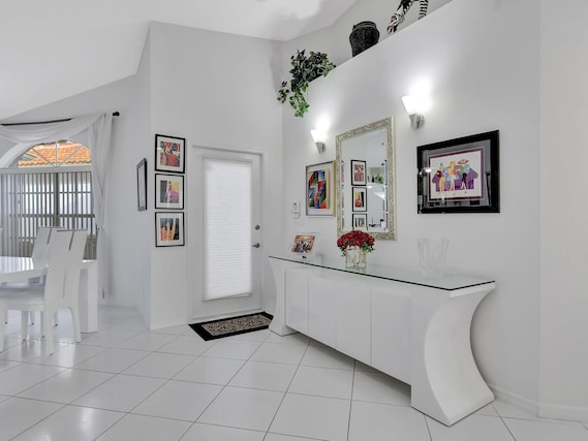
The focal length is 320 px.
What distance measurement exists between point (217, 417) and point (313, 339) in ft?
4.37

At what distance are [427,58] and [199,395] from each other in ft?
9.64

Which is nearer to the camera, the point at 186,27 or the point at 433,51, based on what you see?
the point at 433,51

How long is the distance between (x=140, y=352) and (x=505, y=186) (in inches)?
125

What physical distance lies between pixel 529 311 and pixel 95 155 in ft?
16.6

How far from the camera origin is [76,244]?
10.4 feet

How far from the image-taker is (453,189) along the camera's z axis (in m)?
2.32

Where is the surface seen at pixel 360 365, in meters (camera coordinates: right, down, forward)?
(0.54, 1.18, 2.62)

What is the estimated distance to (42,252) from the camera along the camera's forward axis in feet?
12.6

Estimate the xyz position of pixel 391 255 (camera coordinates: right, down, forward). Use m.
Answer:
(0.84, 0.30, 2.78)

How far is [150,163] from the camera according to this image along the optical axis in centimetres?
346

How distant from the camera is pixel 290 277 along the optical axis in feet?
10.6

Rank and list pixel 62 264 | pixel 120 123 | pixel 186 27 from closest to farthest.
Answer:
pixel 62 264 < pixel 186 27 < pixel 120 123

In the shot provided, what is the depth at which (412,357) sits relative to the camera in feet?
6.53

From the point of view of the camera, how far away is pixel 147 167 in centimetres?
353

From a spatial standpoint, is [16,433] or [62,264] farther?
[62,264]

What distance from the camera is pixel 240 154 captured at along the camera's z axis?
4.01 metres

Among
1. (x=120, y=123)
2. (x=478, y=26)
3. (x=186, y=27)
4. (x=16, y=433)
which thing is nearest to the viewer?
(x=16, y=433)

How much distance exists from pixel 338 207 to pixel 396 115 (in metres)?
1.04

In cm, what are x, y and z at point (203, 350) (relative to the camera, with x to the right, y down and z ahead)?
(-82, 118, 293)

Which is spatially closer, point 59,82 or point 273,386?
point 273,386

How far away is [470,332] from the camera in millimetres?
2203

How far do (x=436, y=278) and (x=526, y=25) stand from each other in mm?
1612
